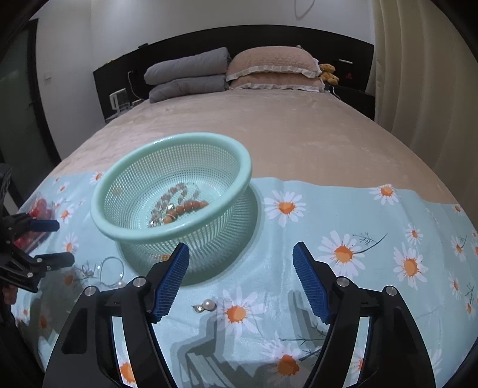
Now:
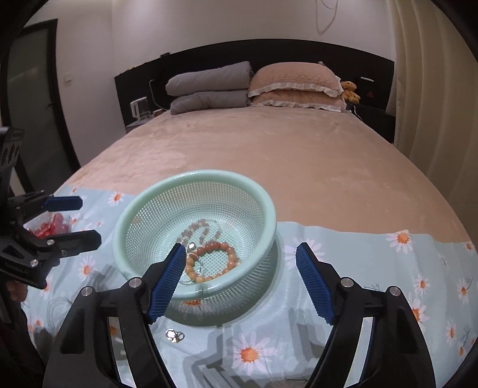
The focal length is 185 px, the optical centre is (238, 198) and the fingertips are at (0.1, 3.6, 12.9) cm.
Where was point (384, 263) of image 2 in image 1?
[370, 214]
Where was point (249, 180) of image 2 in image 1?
[225, 137]
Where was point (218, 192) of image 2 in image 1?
[195, 154]
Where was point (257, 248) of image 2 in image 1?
[232, 186]
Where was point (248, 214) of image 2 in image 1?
[225, 173]
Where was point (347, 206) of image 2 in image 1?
[326, 165]
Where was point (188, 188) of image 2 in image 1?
[166, 153]
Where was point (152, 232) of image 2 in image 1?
[132, 200]
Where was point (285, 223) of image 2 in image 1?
[263, 178]
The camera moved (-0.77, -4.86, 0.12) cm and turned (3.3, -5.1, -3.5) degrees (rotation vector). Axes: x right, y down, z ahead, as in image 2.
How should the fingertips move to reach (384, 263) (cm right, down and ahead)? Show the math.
Same point in image 1: (370, 214)
Lens distortion: too large to triangulate
Estimated depth ≈ 18.9 cm
Right of the camera ≈ 21.1 cm
Down from the camera ≈ 9.3 cm
Offset = (right, down, depth) - fingertips = (21.1, 9.3, 18.9) - (0.1, 3.6, 12.9) = (21.0, 5.7, 6.0) cm
Between the fingers? no
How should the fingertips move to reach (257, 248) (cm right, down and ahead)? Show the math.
Same point in image 1: (232, 186)
Lens distortion: small
With the camera's turn undone = (232, 186) rotated by (-3.3, 5.1, 3.5) degrees = (249, 197)
Disparity in y = 197 - 248 = -51 px
Pixels from centre = 197 - 198 = -1 px
Depth = (focal length × move down - pixels from centre × move ahead) / disparity = (185 × (-4.86) - (-1) × 0.12) / (-51) = (-899.1 - (-0.12)) / (-51) = -898.98 / (-51) = 17.6 cm
Right of the camera ≈ 1.9 cm
Down from the camera ≈ 4.9 cm
Offset = (right, down, depth) - fingertips = (1.9, 4.9, 17.6) - (0.1, 3.6, 12.9) = (1.8, 1.3, 4.7) cm
Between the fingers? no
